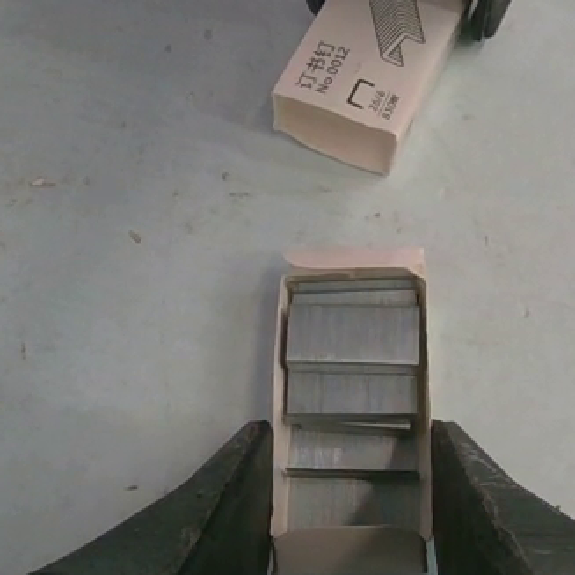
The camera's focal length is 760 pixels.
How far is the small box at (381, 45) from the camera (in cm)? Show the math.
Real size ≈ 3.2 cm
Edges: (319, 13), (439, 75)
Apparent size = √((439 − 319)² + (75 − 13)²) = 135 px
Distance = focal length × real size / apparent size = 760 × 3.2 / 135 = 18.0 cm
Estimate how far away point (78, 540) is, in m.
0.153
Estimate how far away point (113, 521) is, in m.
0.155
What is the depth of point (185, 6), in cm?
19.8
